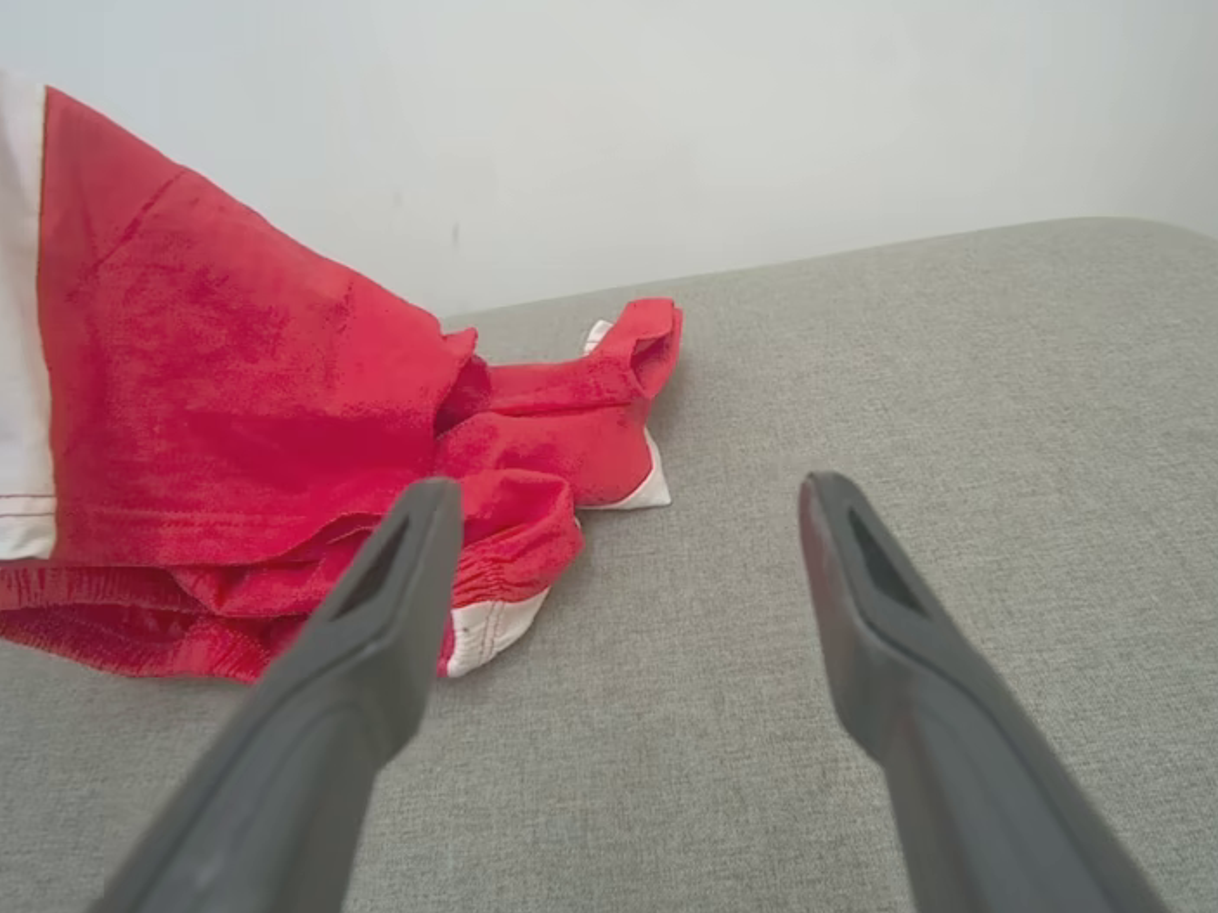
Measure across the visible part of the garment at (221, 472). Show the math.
Physical size ≈ 14.8 cm
Edges: (150, 674), (302, 248)
Apparent size = √((302 - 150)² + (674 - 248)²) = 452 px
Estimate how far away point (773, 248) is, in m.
0.664
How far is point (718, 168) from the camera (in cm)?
62.7
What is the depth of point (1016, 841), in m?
0.063
